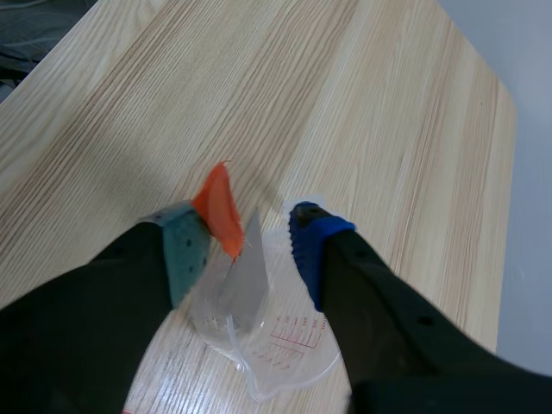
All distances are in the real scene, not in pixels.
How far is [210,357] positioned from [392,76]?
0.40 meters

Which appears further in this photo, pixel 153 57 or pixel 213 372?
pixel 153 57

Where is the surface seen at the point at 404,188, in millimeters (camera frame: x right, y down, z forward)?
(151, -20, 412)

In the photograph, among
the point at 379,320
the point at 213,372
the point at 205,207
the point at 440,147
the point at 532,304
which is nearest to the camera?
the point at 379,320

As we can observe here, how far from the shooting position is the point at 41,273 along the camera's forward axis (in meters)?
0.21

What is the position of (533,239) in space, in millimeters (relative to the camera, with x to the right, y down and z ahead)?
(520, 71, 687)

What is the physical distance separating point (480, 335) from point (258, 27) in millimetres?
468

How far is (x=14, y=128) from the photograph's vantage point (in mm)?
216

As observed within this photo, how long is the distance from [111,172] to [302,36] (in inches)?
9.91

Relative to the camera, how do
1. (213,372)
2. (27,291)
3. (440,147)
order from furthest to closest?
(440,147) → (213,372) → (27,291)

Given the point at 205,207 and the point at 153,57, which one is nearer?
the point at 205,207

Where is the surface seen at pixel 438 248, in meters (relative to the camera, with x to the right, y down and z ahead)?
(0.199, 0.055, 0.426)

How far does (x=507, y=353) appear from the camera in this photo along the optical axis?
84.2cm

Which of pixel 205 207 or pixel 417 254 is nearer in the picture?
pixel 205 207

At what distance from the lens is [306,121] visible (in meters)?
0.35

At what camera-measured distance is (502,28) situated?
1.897ft

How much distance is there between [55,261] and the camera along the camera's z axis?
21.5 cm

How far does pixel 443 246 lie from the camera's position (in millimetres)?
434

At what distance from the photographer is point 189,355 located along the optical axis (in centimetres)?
24.8

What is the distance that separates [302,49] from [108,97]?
0.21 meters

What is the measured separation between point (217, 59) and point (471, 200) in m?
0.40

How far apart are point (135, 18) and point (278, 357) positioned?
0.29 metres

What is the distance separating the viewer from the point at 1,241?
20.3cm
